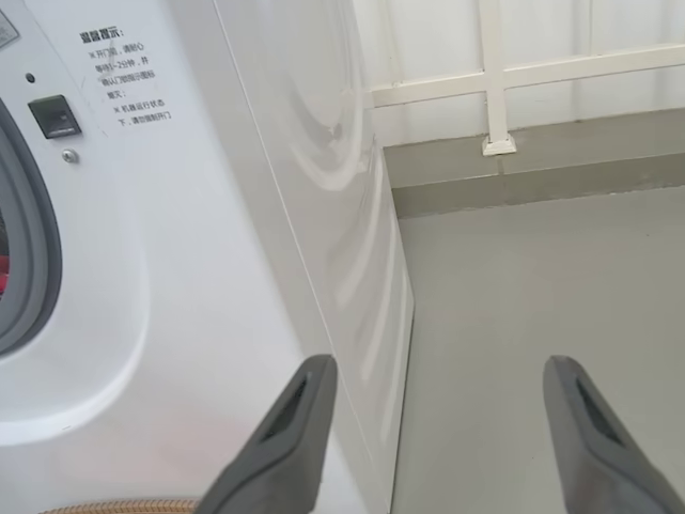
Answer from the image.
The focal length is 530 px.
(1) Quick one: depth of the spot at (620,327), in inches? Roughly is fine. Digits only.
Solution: 27
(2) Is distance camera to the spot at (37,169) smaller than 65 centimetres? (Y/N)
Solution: Y.
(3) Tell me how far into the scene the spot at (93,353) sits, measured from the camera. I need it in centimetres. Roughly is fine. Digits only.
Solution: 43
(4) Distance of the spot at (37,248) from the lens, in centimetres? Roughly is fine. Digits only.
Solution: 38
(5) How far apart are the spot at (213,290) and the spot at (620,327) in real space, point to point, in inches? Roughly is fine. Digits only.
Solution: 23
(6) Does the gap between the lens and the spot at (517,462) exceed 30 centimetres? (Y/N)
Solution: Y.
